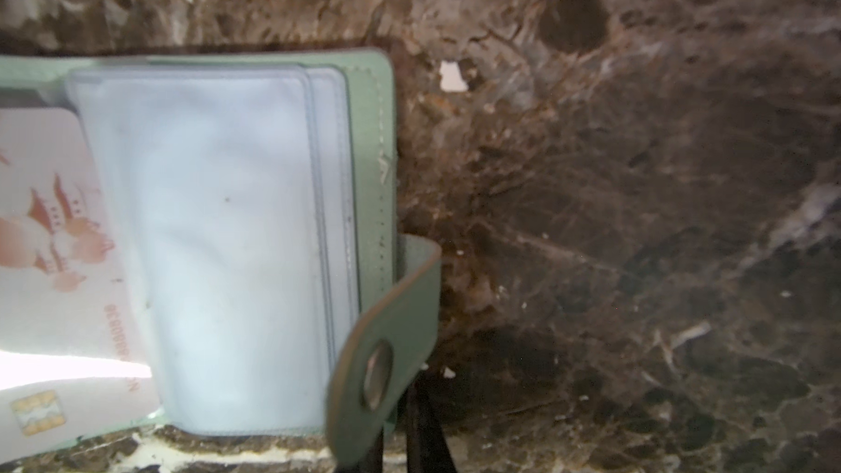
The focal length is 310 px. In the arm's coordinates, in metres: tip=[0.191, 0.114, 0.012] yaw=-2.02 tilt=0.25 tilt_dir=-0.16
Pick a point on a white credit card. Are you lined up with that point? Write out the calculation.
White credit card: pixel (24, 248)
Where the gripper would land: (390, 389)
Gap right in the image ≈ -0.092 m
Gap up in the image ≈ 0.047 m
Image right, in the arm's axes = (cos(yaw), sin(yaw)) = (cos(-2.02), sin(-2.02)) = (-0.434, -0.901)
Image up, in the arm's axes = (-sin(yaw), cos(yaw)) = (0.901, -0.434)
Move = gap right × image right + gap up × image up = -0.092 × (-0.434, -0.901) + 0.047 × (0.901, -0.434) = (0.082, 0.062) m
New position = tip + move = (0.191, 0.114) + (0.082, 0.062) = (0.273, 0.176) m
Distance to move = √(0.082² + 0.062²) = 0.103 m
Lined up (within 0.02 m)? 0.103 ≥ 0.02, so no
